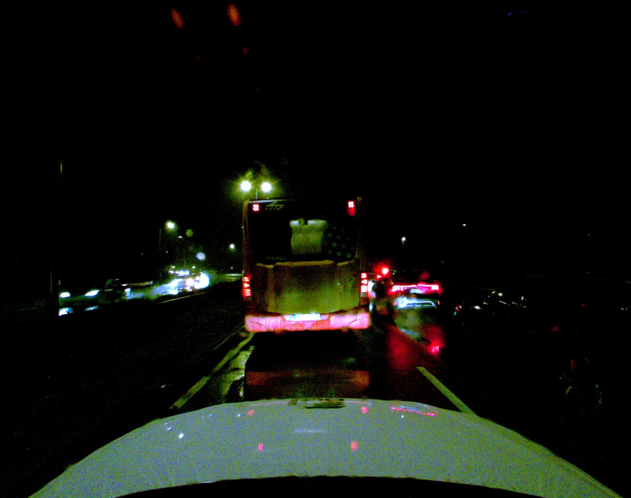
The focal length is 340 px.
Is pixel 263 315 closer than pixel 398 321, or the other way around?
pixel 263 315

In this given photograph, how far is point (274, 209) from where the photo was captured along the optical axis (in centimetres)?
670

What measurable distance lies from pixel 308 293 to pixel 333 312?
1.95ft

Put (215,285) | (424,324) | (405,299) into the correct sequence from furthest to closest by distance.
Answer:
(215,285) → (405,299) → (424,324)

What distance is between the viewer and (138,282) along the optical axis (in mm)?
38489

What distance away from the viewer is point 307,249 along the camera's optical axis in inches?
262

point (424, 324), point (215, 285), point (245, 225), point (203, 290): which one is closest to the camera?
point (245, 225)

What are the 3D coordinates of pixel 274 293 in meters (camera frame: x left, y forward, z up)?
(0.79, 6.61, -0.85)

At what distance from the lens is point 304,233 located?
6671 millimetres

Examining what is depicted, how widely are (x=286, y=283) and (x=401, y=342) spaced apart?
2.72 meters

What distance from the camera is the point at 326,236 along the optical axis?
22.0 ft

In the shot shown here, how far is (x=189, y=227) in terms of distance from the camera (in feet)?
217

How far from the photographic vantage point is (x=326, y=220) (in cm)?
671

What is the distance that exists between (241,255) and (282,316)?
1.42 meters

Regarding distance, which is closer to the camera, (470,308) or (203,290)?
(470,308)

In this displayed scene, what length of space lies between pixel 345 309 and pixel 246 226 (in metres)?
2.51

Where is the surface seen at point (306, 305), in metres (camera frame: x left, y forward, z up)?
(0.18, 6.58, -1.09)

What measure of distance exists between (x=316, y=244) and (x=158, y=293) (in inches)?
209

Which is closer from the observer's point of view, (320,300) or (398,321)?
(320,300)

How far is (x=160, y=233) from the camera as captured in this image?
179 feet

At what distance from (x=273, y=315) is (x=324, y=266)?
4.49ft

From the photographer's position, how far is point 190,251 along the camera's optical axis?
225ft

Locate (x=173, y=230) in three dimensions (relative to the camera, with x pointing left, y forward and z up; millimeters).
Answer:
(26800, 64521, 3524)
